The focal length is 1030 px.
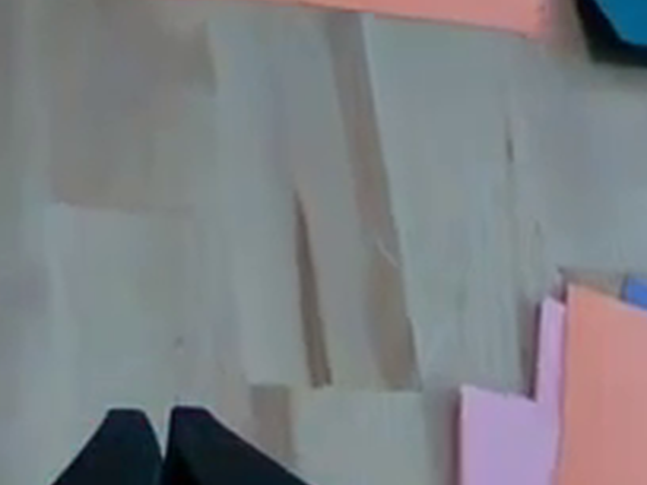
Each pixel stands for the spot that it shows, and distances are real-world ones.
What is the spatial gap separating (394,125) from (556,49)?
62 mm

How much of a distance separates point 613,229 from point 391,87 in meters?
0.068

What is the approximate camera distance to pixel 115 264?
22.8 cm

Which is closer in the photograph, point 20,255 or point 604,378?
point 20,255

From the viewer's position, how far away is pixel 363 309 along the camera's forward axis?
0.250 meters

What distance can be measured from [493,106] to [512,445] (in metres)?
0.093

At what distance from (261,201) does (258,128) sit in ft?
0.067

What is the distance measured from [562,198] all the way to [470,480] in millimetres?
85

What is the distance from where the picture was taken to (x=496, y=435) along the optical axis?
250mm

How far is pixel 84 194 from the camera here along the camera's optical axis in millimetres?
232

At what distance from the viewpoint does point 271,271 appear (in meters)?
0.244

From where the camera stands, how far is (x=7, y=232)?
0.220 meters

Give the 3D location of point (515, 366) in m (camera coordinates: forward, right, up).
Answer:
(0.261, 0.043, -0.030)

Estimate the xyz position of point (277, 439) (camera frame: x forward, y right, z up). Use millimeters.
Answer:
(227, -11, -43)

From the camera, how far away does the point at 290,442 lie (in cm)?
22.8

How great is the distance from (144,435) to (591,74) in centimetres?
24.4

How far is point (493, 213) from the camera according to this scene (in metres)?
0.278

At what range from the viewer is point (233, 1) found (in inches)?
10.77

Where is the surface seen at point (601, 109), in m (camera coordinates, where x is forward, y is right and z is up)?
(0.309, 0.073, 0.036)
